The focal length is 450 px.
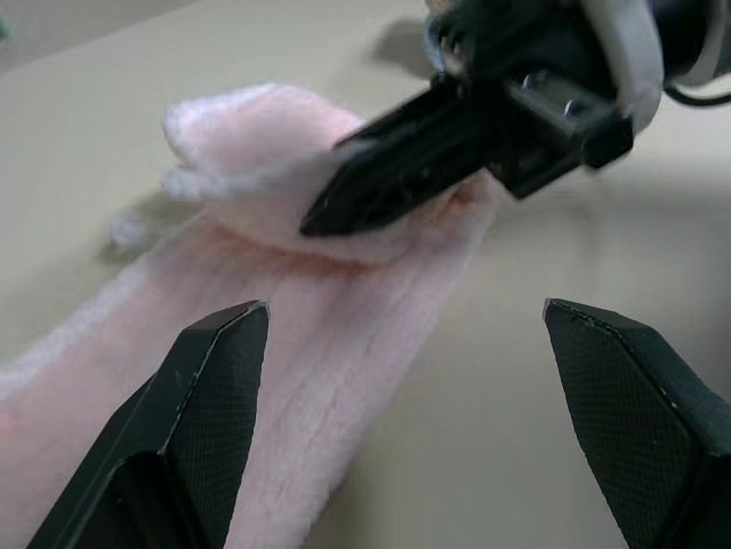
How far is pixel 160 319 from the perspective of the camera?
17.0 cm

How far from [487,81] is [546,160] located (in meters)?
0.034

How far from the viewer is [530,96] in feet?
0.423

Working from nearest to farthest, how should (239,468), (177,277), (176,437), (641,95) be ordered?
(176,437), (239,468), (641,95), (177,277)

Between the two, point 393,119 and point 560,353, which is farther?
point 393,119

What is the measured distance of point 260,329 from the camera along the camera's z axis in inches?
3.92

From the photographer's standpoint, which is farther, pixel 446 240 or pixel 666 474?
pixel 446 240

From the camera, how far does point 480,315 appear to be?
0.180m

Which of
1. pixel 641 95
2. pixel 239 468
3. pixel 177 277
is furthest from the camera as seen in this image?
pixel 177 277

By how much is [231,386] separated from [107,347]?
109 millimetres

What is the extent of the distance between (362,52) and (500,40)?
0.281 meters

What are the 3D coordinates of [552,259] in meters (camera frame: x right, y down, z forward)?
(0.084, -0.008, 0.204)

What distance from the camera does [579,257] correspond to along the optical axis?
20.4cm

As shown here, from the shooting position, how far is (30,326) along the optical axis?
6.88 inches

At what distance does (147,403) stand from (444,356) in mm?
120

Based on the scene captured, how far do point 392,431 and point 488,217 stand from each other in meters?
0.120

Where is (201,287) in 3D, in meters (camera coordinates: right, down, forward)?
(-0.065, 0.004, 0.180)

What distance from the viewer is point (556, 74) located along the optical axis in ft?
0.439

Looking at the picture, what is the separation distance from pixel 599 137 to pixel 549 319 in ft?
0.165

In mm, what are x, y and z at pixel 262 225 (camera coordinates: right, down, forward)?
(-40, -20, 174)

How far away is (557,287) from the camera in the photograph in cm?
19.2

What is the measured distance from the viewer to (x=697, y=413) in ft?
0.194
